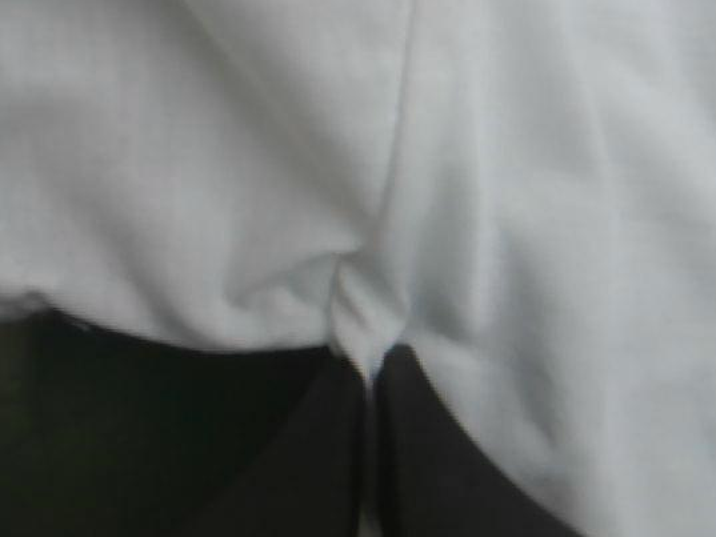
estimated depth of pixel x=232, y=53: 4.0in
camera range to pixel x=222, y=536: 2.6in
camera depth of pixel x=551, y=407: 4.9in
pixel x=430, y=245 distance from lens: 4.5in
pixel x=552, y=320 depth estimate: 4.7in
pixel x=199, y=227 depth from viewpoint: 4.2in
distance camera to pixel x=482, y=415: 4.9in
